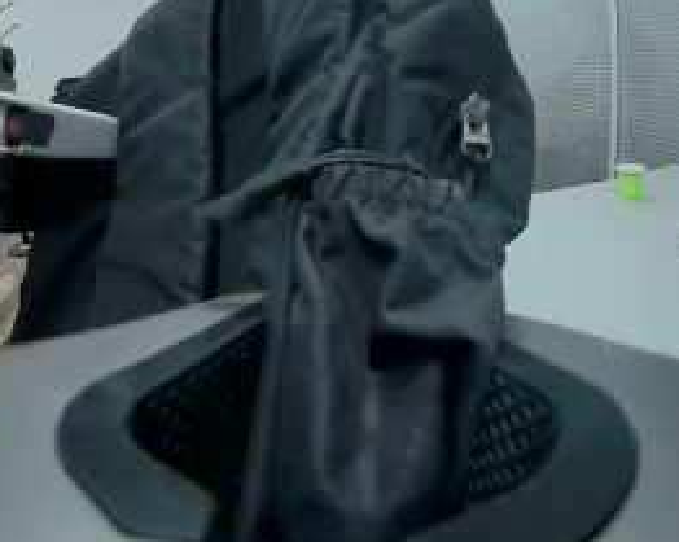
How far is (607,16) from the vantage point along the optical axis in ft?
3.400

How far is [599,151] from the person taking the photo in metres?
1.316

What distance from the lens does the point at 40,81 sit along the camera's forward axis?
2806 mm

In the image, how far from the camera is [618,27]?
3.319 feet

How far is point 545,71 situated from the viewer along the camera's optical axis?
1.472m

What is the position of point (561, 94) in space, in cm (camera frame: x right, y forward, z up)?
(97.2, 142.6, 68.9)

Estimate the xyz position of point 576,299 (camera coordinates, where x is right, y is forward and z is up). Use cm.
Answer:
(34.7, 55.8, -6.3)

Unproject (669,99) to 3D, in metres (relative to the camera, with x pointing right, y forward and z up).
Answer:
(1.073, 0.947, 0.446)

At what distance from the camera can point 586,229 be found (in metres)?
0.742

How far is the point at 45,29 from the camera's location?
2564 mm

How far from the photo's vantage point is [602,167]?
1324mm

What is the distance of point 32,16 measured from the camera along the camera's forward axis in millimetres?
2474
